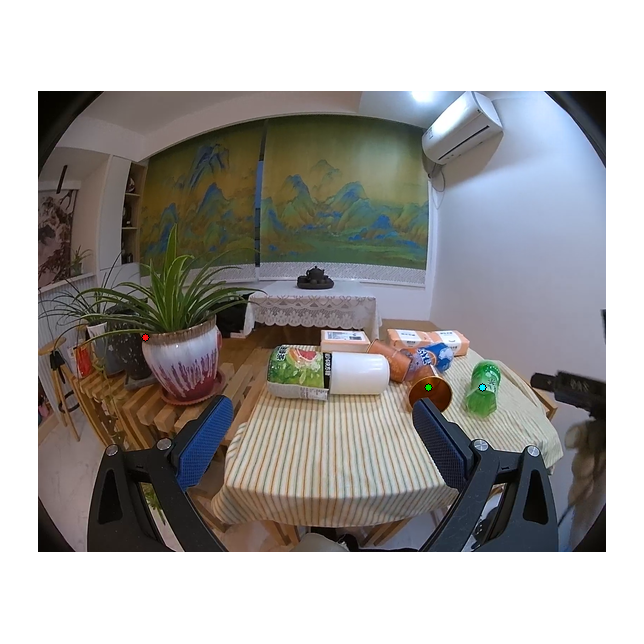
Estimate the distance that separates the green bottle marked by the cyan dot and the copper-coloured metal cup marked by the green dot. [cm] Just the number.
10.0
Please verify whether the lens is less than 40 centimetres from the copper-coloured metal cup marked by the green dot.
Yes.
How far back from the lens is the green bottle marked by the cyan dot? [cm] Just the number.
28.7
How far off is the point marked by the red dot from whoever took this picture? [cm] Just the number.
27.9
